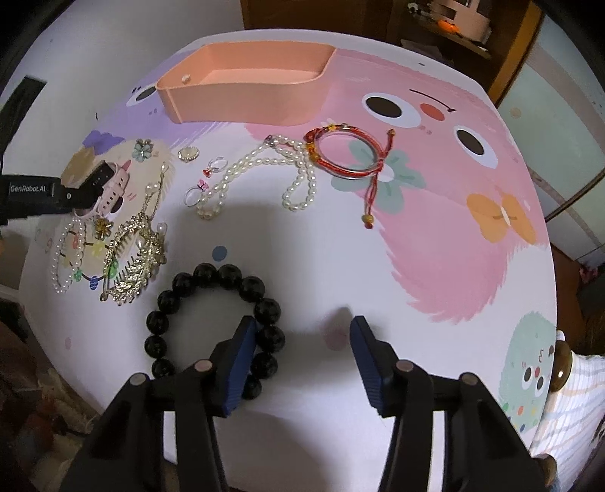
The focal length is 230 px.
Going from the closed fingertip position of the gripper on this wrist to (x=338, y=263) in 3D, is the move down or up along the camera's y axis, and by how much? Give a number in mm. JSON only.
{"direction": "up", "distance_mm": 35}

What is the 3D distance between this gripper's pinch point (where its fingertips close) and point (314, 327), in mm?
6

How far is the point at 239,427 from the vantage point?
110 mm

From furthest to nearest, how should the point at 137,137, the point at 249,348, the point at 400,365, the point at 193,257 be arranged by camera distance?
the point at 137,137, the point at 193,257, the point at 249,348, the point at 400,365

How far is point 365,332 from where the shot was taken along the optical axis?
0.093m

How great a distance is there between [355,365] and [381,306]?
39 millimetres

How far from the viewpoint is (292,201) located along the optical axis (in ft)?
0.516

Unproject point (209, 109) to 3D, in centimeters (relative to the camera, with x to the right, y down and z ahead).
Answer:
(-8.9, -14.4, 17.2)

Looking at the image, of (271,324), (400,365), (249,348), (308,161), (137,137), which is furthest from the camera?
(137,137)

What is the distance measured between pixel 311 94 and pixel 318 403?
8.86 inches

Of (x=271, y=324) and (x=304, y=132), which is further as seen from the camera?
(x=304, y=132)

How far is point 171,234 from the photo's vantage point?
5.87 inches

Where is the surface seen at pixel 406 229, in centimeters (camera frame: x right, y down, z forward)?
(7.3, -2.2, 15.2)

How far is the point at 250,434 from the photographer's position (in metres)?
0.109

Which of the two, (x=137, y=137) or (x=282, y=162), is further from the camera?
(x=137, y=137)

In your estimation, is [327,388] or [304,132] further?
[304,132]

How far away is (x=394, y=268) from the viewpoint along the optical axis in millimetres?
143

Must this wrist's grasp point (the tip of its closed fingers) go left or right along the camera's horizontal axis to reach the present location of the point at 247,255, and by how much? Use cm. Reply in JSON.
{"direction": "left", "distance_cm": 3.6}

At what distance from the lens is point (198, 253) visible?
0.145m

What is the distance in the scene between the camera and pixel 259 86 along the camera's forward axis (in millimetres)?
144

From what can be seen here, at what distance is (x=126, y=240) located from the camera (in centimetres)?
14.8

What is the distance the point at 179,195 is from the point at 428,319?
203 mm

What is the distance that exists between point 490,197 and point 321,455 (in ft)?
0.850

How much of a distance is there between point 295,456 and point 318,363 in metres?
0.065

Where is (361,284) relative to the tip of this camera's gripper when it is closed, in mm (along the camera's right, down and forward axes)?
(35, -22, 10)

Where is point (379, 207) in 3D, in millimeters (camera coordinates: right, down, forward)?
(55, -38, 157)

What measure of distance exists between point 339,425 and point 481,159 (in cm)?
28.8
